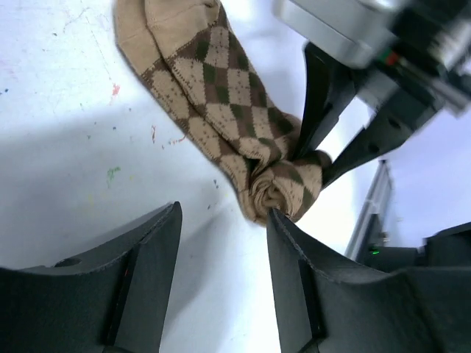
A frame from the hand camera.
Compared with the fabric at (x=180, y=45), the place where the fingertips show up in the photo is lower.
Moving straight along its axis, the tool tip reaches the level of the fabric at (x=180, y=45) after 7 centimeters.
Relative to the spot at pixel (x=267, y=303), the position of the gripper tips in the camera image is higher.
